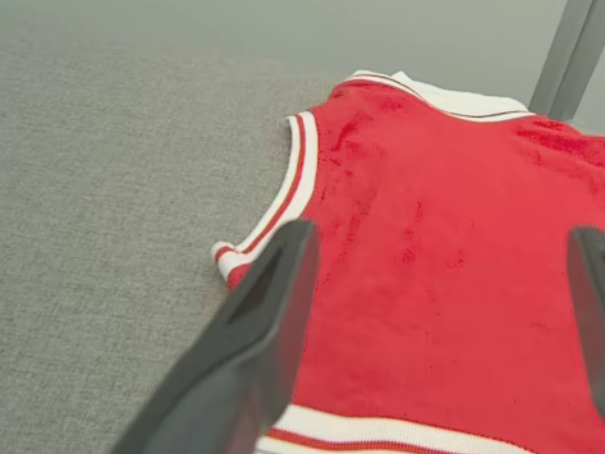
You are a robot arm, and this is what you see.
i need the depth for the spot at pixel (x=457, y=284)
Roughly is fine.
In camera coordinates, the spot at pixel (x=457, y=284) has a depth of 26 cm.
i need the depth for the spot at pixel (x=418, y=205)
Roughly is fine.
In camera coordinates, the spot at pixel (x=418, y=205) has a depth of 30 cm.
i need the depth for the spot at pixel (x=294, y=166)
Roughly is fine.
In camera coordinates, the spot at pixel (x=294, y=166) has a depth of 31 cm.
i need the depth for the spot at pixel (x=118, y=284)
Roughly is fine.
In camera coordinates, the spot at pixel (x=118, y=284) has a depth of 25 cm.
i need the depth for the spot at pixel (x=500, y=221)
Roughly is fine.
In camera coordinates, the spot at pixel (x=500, y=221) has a depth of 30 cm.
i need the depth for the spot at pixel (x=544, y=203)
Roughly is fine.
In camera coordinates, the spot at pixel (x=544, y=203) has a depth of 32 cm.
